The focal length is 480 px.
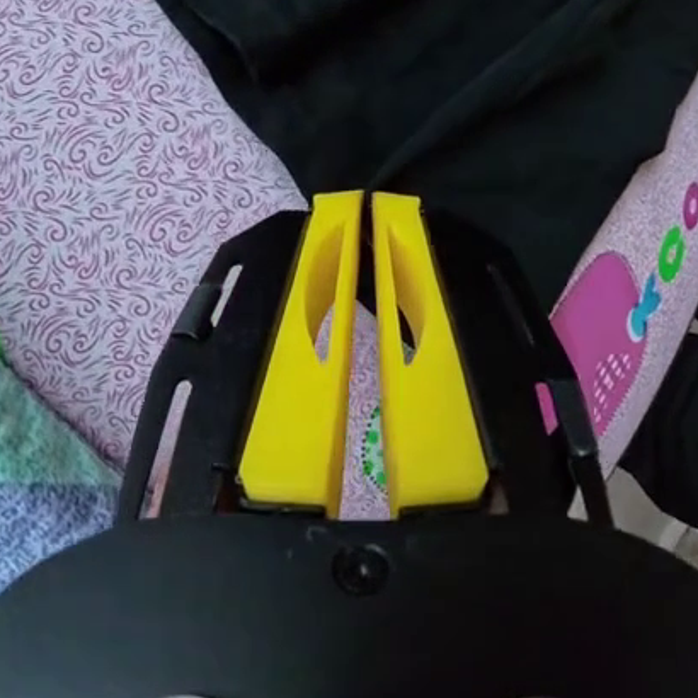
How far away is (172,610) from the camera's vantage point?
53mm

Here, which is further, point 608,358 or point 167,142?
point 608,358

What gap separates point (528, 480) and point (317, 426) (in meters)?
0.033

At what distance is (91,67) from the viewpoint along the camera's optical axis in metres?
0.141

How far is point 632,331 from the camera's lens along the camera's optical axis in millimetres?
340

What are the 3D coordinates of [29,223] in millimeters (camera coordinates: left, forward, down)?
(118, 151, -38)

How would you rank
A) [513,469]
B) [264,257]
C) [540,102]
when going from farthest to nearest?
[540,102]
[264,257]
[513,469]

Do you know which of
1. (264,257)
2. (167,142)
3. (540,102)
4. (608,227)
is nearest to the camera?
(264,257)

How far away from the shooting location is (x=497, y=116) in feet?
0.705

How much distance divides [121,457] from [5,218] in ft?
0.345

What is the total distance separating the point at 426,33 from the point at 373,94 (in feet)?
0.149

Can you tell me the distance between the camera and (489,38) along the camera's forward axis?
200mm

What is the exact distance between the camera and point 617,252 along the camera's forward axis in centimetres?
30.8

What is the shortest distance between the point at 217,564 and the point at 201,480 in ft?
0.052

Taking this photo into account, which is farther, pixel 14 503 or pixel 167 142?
pixel 167 142

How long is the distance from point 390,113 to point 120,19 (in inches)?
4.73

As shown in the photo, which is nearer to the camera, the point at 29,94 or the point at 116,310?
the point at 29,94

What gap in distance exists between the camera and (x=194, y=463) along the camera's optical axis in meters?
0.072

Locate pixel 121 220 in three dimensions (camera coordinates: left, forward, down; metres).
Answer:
(0.087, 0.166, -0.044)

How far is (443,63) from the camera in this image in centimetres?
19.3

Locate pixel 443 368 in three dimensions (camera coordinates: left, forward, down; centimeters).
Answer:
(-1.6, 8.3, 0.4)

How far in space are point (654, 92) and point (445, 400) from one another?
1.088ft

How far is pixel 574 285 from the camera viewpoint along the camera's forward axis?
293mm
